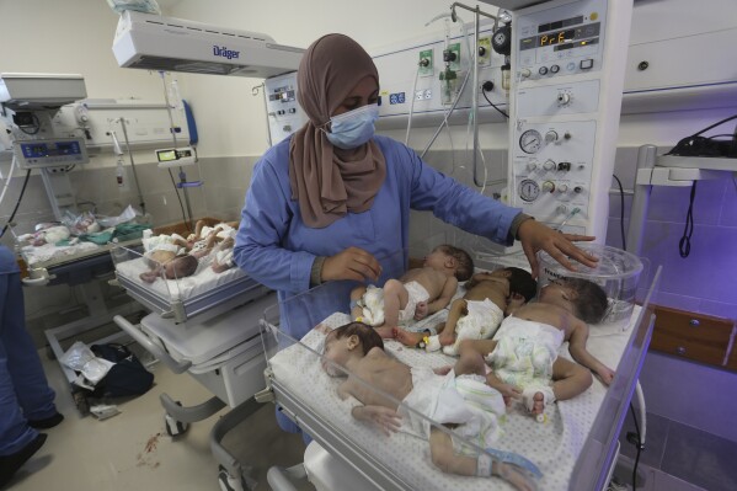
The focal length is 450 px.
Query: What depth would a depth sensor at the camera report for the nurse near (354, 197)? No need to be exact.
Result: 1057 millimetres
Query: is the blue face mask closer than 2300 millimetres to the camera
Write 1 for yes and 0 for no.
Result: 1
Query: I need the actual distance from the blue scrub top near (367, 230) to the electrical cord near (688, 225), not the on-screen one. No need to be exact.
Result: 872 millimetres
